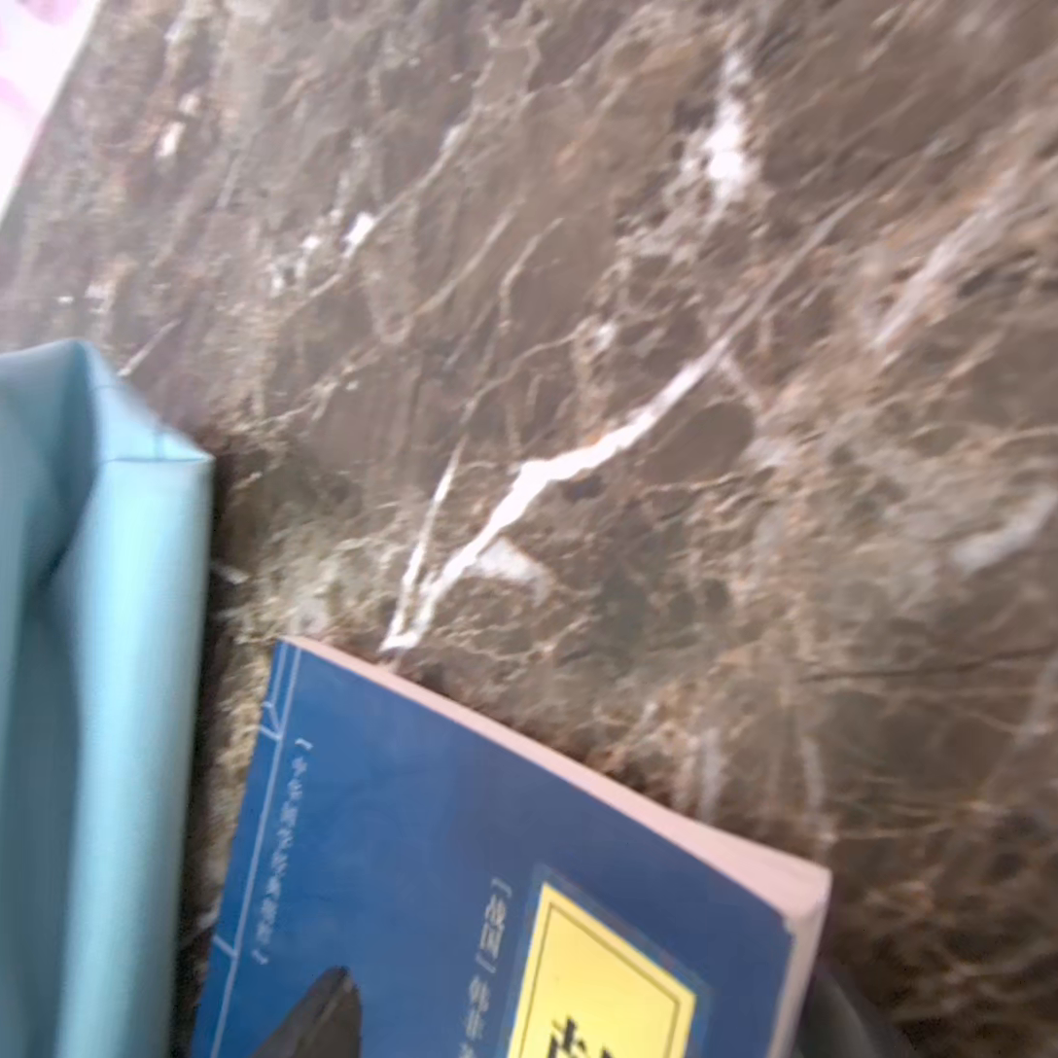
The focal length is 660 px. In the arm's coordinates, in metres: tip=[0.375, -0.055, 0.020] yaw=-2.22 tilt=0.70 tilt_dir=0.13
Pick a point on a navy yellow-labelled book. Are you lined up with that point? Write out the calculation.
Navy yellow-labelled book: pixel (573, 945)
Going straight down, the gripper lands at: (584, 943)
Gap right in the picture ~ -0.003 m
Gap up in the picture ~ -0.001 m
Picture right, in the arm's axes = (cos(yaw), sin(yaw)) = (cos(-2.22), sin(-2.22)) = (-0.605, -0.797)
Picture up, in the arm's axes = (-sin(yaw), cos(yaw)) = (0.797, -0.605)
Move = gap right * picture right + gap up * picture up = -0.003 * (-0.605, -0.797) + (-0.001) * (0.797, -0.605) = (0.001, 0.003) m
New position = tip + move = (0.375, -0.055) + (0.001, 0.003) = (0.376, -0.052) m
Distance to move = sqrt(0.001**2 + 0.003**2) = 0.003 m
Lined up (within 0.02 m)? 0.003 < 0.02, so yes
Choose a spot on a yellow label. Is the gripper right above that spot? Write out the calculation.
Yellow label: pixel (605, 1010)
Going straight down, the gripper lands at: (584, 943)
Gap right in the picture ~ 0.003 m
Gap up in the picture ~ -0.008 m
Picture right, in the arm's axes = (cos(yaw), sin(yaw)) = (cos(-2.22), sin(-2.22)) = (-0.605, -0.797)
Picture up, in the arm's axes = (-sin(yaw), cos(yaw)) = (0.797, -0.605)
Move = gap right * picture right + gap up * picture up = 0.003 * (-0.605, -0.797) + (-0.008) * (0.797, -0.605) = (-0.008, 0.002) m
New position = tip + move = (0.375, -0.055) + (-0.008, 0.002) = (0.367, -0.053) m
Distance to move = sqrt((-0.008)**2 + 0.002**2) = 0.008 m
Lined up (within 0.02 m)? 0.008 < 0.02, so yes
